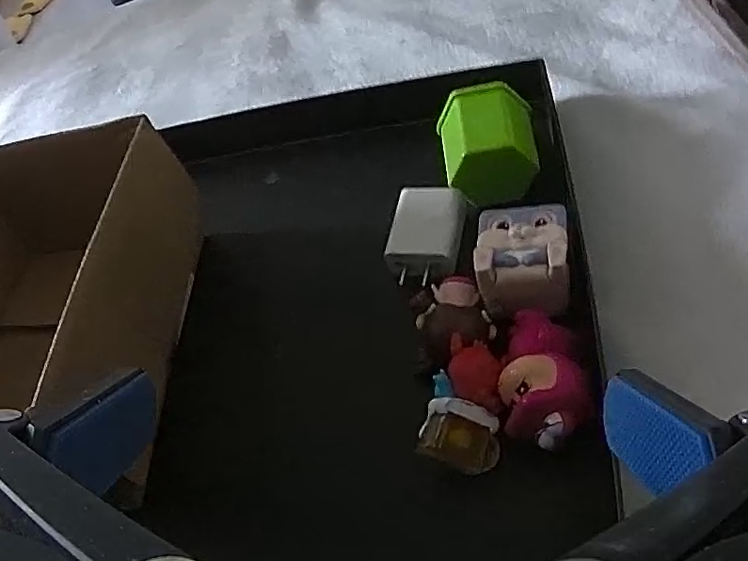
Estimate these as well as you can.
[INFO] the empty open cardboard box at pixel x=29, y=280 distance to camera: 40.4 cm
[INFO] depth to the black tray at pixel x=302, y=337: 32.9 cm
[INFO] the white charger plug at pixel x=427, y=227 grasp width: 3.5 cm
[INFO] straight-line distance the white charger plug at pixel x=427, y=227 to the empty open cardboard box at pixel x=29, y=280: 25.7 cm
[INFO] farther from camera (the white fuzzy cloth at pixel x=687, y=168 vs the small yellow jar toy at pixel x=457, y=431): The white fuzzy cloth
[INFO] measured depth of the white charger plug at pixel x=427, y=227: 33.7 cm
